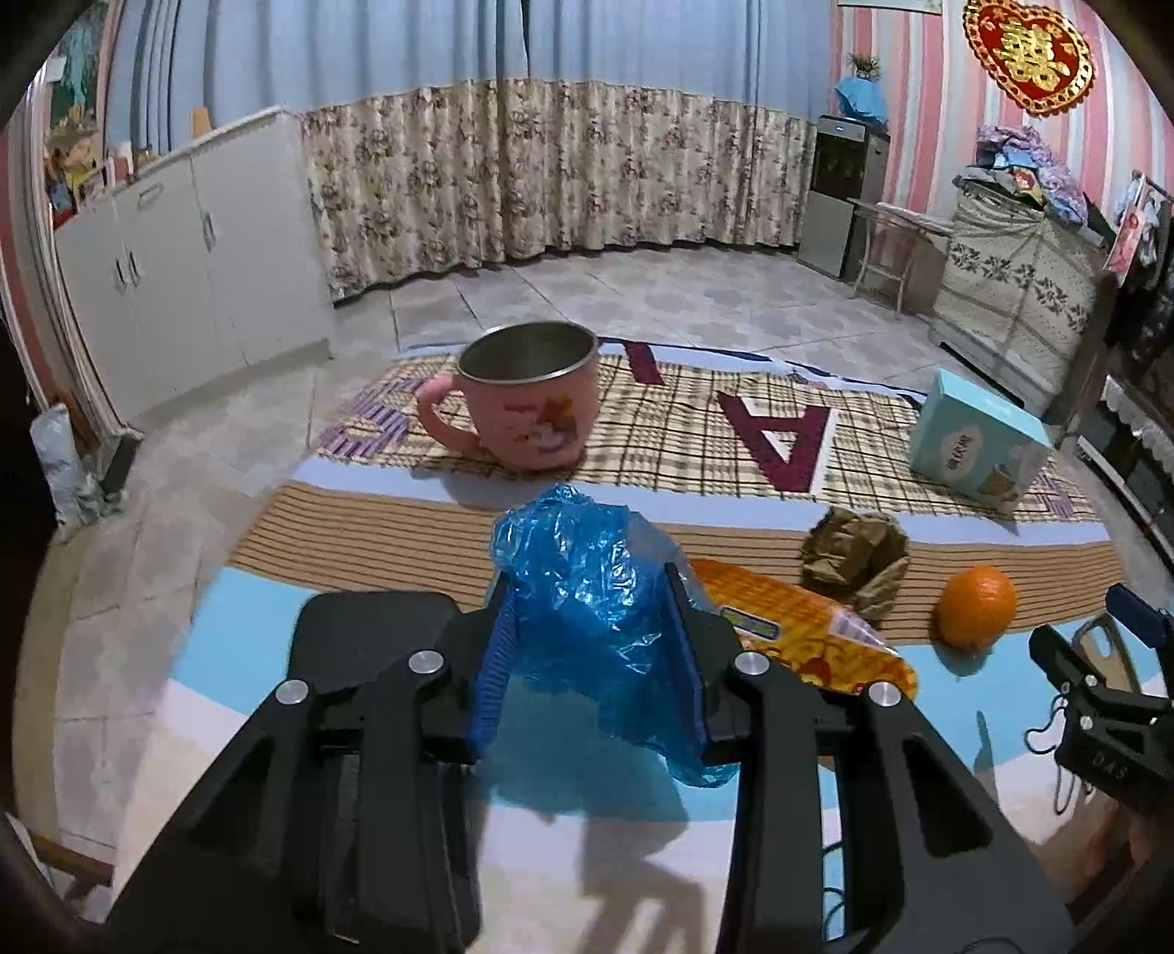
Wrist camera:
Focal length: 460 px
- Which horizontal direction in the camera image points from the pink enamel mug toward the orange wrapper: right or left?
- Right.
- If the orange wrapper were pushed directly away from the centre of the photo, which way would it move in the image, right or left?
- Right.
